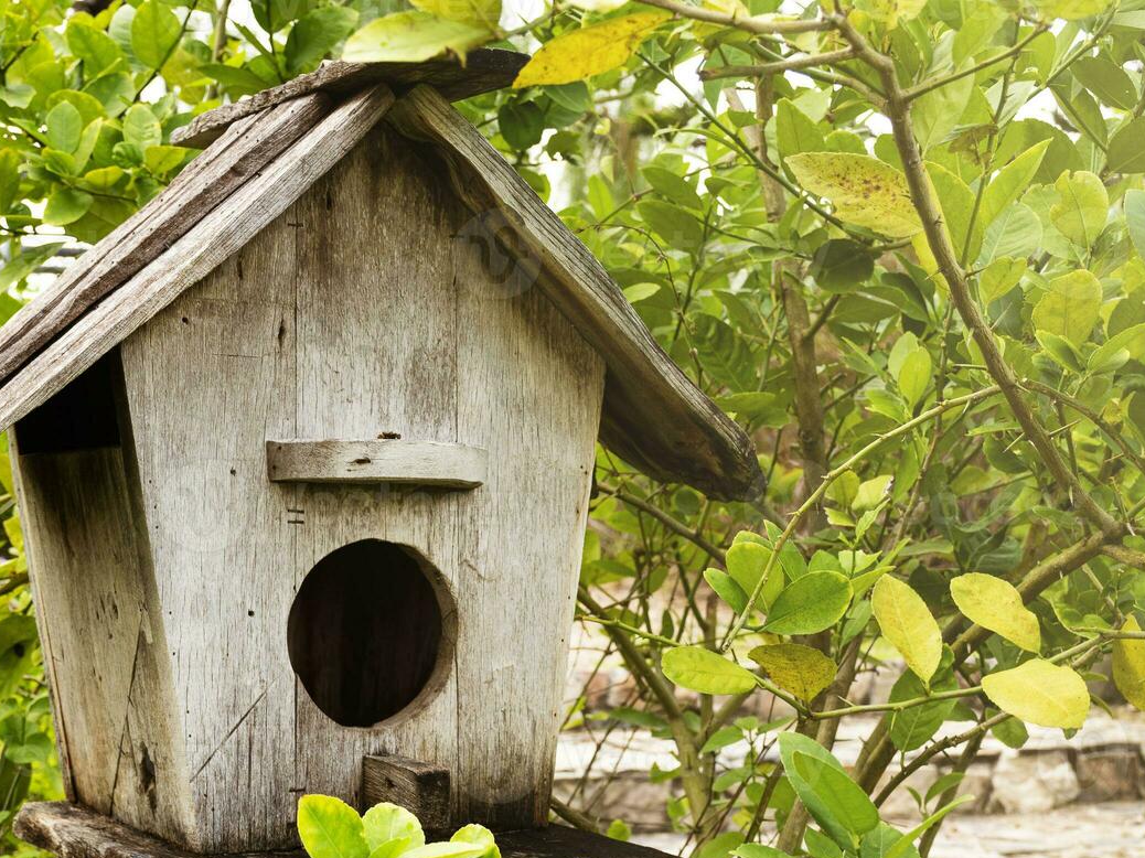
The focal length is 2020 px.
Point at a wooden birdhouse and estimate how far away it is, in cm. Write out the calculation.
Location: (319, 464)
Endpoints: (147, 827), (503, 59)
Size in the image = sqrt((503 - 147)**2 + (827 - 59)**2) = 846 px
Actual size ~ 34.4 cm
Depth = focal length * actual size / size in the image = 2020 * 34.4 / 846 = 82.1 cm
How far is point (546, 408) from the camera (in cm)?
86.6
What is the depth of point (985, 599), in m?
0.684
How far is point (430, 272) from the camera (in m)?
0.836
